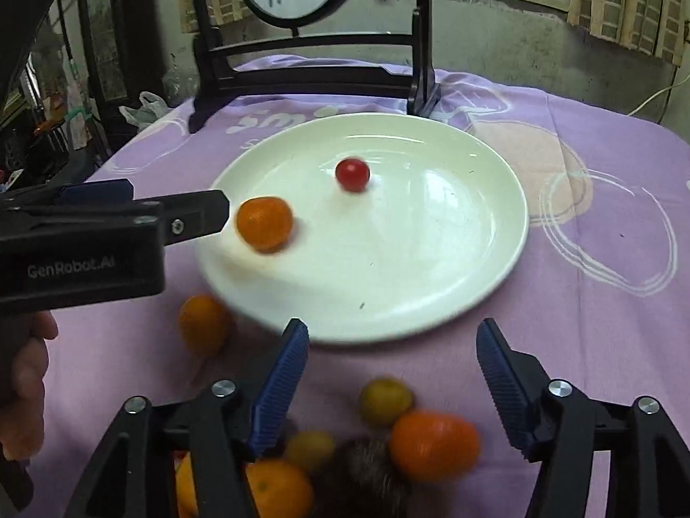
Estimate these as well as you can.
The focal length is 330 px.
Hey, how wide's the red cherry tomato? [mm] About 29 mm, judging by the image.
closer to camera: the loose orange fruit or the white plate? Closer: the loose orange fruit
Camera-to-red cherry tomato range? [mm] It's roughly 265 mm from the lens.
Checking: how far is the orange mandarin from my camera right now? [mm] About 212 mm from the camera.
